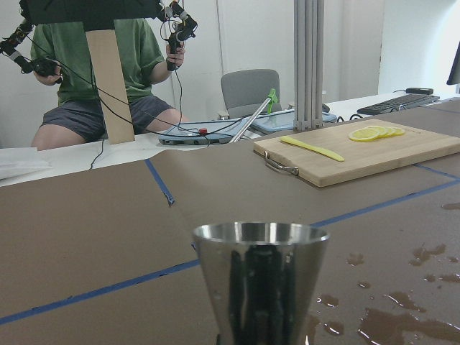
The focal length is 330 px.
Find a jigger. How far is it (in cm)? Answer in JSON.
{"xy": [259, 284], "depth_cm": 16.4}
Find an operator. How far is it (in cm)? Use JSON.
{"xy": [68, 61], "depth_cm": 142.3}
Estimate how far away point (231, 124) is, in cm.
122.3
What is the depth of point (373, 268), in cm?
32.6
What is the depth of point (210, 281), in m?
0.176
